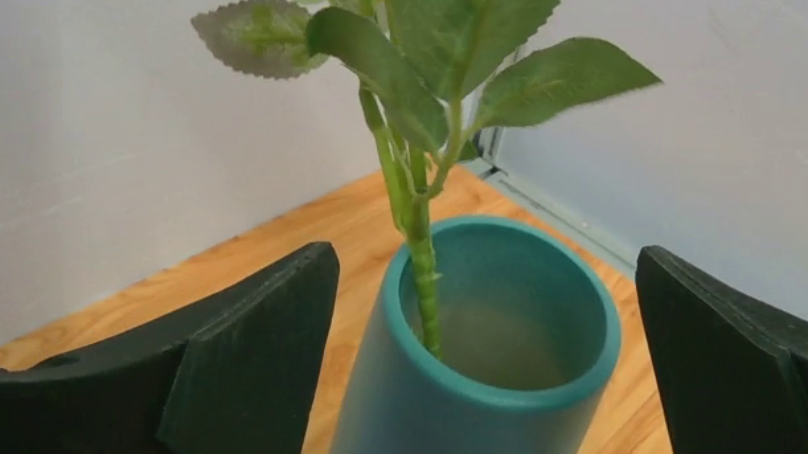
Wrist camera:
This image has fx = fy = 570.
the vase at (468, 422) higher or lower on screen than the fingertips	lower
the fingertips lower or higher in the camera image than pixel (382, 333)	higher
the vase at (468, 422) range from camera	14 cm
